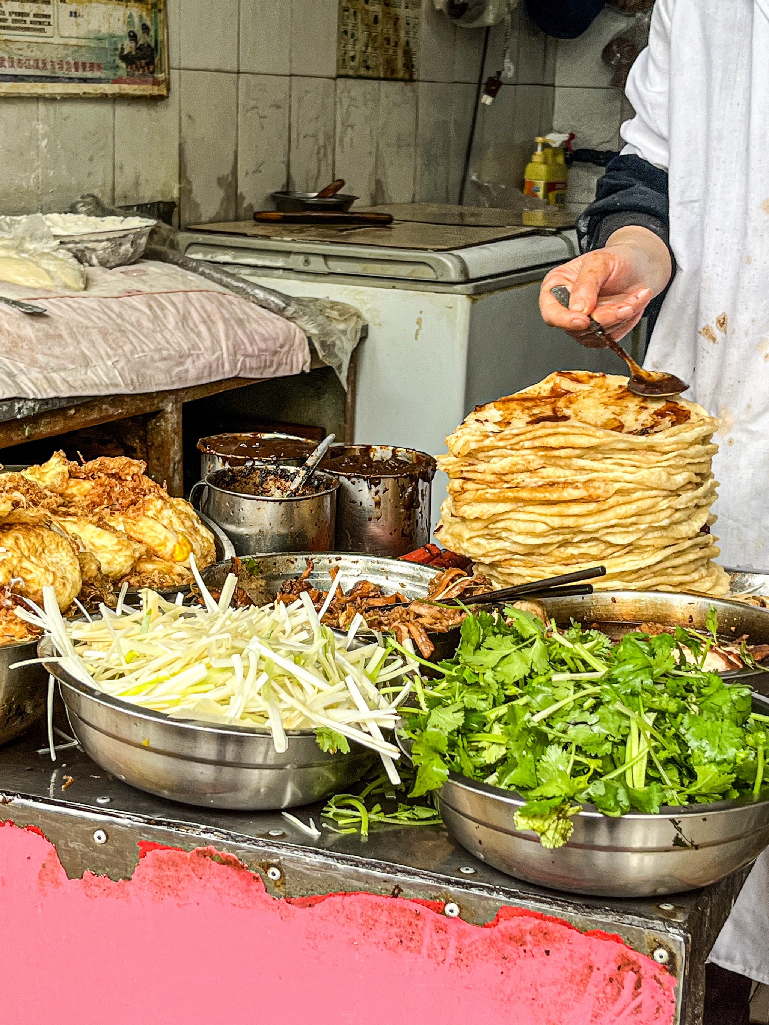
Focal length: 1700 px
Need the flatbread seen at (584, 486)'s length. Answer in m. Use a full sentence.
In the real world, the longest dimension of the flatbread seen at (584, 486) is about 0.23 m.

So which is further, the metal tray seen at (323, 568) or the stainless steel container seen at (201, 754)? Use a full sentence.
In this photo, of the metal tray seen at (323, 568) and the stainless steel container seen at (201, 754), the more distant one is the metal tray.

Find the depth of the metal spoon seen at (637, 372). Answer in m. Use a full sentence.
Measured from the camera, the metal spoon seen at (637, 372) is 1.48 m away.

